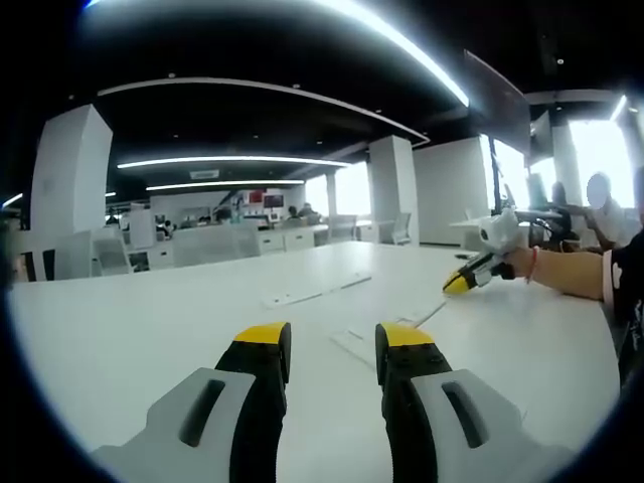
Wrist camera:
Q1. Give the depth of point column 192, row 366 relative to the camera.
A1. 0.6 ft

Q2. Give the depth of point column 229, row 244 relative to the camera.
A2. 3.3 ft

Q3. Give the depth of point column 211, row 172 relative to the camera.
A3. 15.3 ft

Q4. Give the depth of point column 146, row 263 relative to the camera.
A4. 5.4 ft

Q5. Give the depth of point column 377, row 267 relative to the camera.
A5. 2.2 ft

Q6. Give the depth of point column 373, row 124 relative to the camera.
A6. 11.6 ft

